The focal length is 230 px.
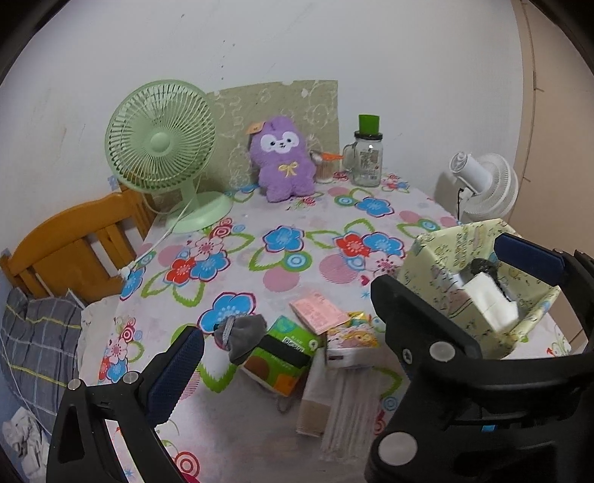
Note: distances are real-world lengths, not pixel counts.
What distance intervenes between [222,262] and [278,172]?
24.9 centimetres

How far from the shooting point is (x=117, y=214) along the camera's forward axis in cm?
52.8

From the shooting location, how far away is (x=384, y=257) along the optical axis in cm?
36.2

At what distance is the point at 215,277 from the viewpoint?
35.6 centimetres

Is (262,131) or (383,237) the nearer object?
(383,237)

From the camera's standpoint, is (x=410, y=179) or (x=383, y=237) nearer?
(x=383, y=237)

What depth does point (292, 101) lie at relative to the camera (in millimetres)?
550

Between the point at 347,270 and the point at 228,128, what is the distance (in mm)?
477

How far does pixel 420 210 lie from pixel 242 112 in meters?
0.50

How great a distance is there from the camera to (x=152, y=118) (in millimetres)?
300

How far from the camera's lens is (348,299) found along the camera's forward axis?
0.30 m

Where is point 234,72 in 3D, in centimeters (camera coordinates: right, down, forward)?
(-15.7, -43.5, 46.6)

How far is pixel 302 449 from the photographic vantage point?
15.3 cm

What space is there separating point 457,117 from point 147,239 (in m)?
1.11

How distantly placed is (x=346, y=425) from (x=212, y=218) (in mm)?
465

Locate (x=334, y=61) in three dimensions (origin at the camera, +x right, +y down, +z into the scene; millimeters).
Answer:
(102, -503, 501)

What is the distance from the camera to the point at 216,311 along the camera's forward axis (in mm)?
298

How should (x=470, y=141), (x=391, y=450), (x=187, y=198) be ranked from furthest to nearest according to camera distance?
(x=470, y=141) > (x=187, y=198) > (x=391, y=450)

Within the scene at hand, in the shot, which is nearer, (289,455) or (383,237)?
(289,455)

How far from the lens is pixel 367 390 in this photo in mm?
195

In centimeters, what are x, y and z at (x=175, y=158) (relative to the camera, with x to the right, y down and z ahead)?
(-21.5, -15.1, 35.7)

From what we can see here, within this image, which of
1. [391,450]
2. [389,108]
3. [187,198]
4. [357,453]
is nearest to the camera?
[391,450]

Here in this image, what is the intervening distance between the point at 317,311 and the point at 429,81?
83.0 centimetres
